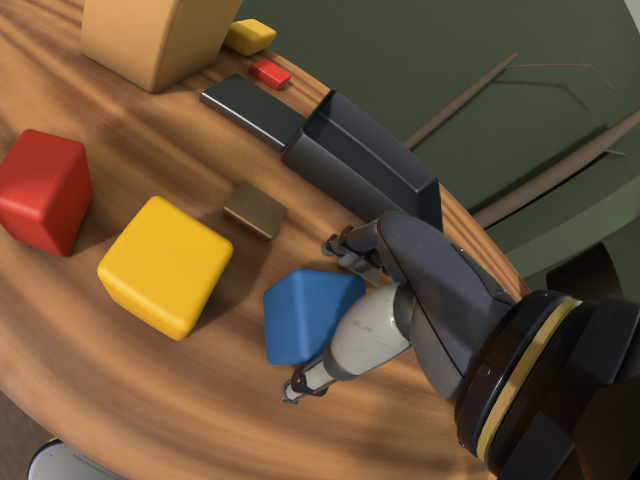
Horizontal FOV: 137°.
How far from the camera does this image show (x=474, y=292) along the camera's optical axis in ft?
0.248

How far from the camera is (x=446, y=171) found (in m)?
2.369

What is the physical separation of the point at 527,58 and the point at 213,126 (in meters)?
2.430

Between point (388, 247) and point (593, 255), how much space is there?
2.248 ft

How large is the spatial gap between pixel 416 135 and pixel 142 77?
86.02 inches

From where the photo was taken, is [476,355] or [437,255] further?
[437,255]

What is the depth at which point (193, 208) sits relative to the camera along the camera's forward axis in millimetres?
204

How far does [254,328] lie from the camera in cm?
19.1

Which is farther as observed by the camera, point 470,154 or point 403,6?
point 470,154

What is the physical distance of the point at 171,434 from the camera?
0.122m

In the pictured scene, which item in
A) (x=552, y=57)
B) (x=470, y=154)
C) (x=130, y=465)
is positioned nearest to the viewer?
(x=130, y=465)

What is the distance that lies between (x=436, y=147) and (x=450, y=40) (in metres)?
1.009

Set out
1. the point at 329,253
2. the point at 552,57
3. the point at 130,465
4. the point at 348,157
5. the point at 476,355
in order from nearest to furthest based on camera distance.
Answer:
the point at 476,355
the point at 130,465
the point at 329,253
the point at 348,157
the point at 552,57

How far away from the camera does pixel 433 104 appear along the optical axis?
1.924 m

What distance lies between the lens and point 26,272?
0.103 metres

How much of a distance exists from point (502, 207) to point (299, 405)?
2.424 m

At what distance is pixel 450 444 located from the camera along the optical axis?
238mm

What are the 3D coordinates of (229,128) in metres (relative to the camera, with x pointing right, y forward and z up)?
(-0.099, 0.264, 0.122)

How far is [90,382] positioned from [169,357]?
0.201 ft

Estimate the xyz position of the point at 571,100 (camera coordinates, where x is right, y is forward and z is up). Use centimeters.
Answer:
(218.1, 133.8, 121.0)

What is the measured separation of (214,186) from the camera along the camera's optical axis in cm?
22.4

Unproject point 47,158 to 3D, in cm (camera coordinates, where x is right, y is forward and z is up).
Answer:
(-16.2, 9.3, 4.8)

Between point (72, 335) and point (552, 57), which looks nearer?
point (72, 335)
